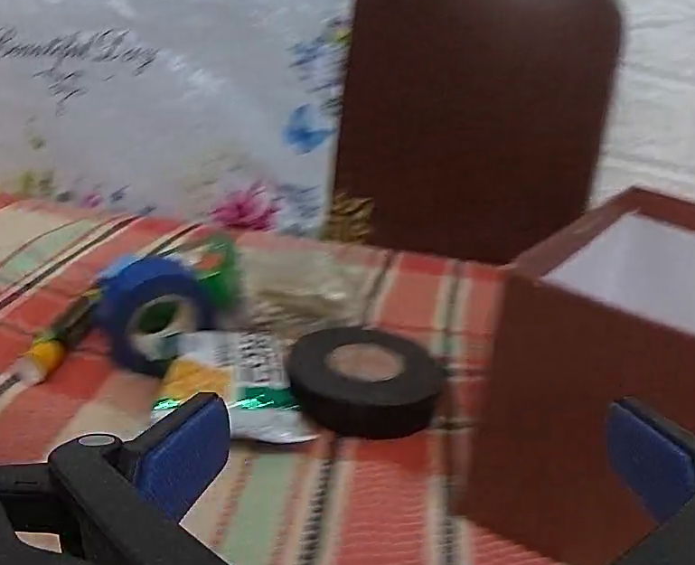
Is the spot at (574, 419) nearer to the camera than the spot at (59, 32), or the other way round?
[a] the spot at (574, 419) [b] the spot at (59, 32)
=> a
Which is farther away in this picture, the spot at (121, 42) or the spot at (384, 371)?
[a] the spot at (121, 42) [b] the spot at (384, 371)
=> a
Tell me the distance from the viewpoint to the spot at (190, 55).
[a] 487mm [b] 1015mm [c] 1466mm [d] 703mm
=> a
Along the viewing direction, how far away is the spot at (637, 59)?
[a] 269mm [b] 468mm [c] 816mm [d] 1420mm
=> b
How far away from the viewer does the spot at (79, 192) sit?
[a] 535mm [b] 258mm [c] 1109mm
=> a
Estimate how far the spot at (637, 59) lies from the spot at (574, 419) in the physical scene.
[a] 380mm [b] 216mm
=> a
What is the distance between the spot at (59, 32) and the spot at (384, 371), measured point to point?
[a] 274mm [b] 398mm
=> b
